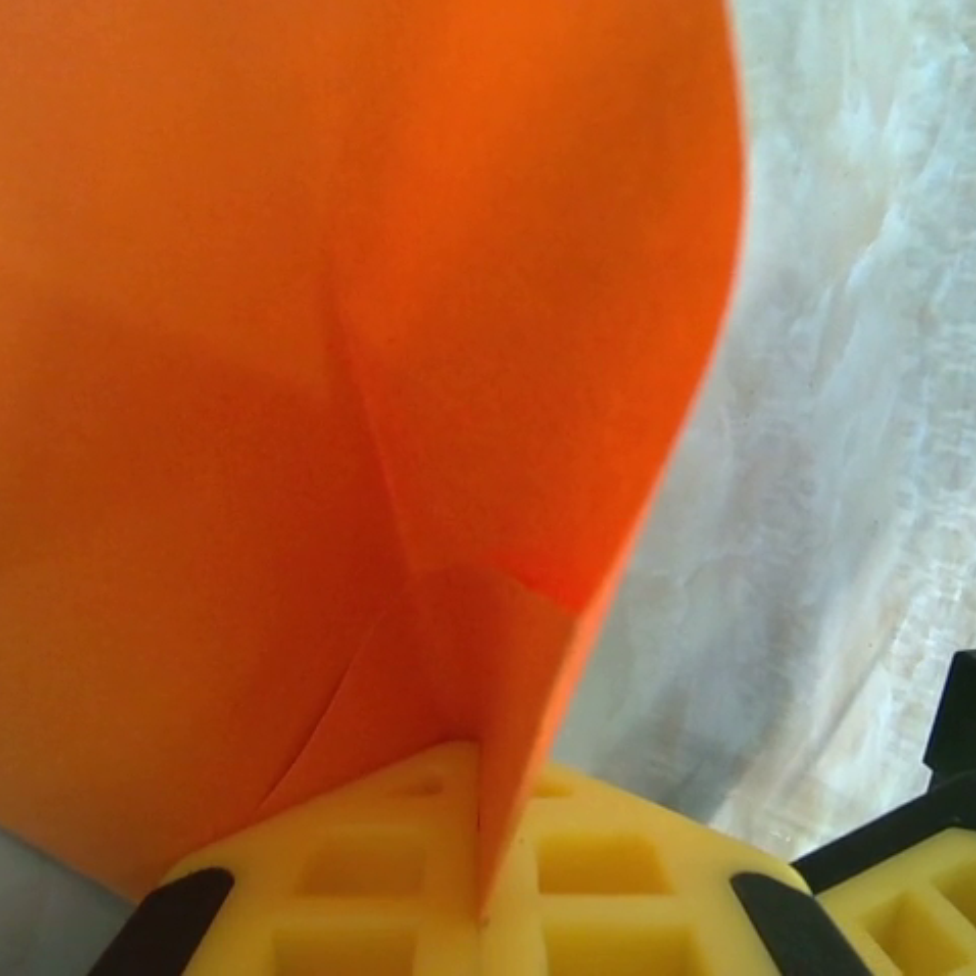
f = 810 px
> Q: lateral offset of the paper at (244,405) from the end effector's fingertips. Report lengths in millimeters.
left 20 mm
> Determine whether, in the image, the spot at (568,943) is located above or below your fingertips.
below
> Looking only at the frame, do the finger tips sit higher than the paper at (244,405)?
no
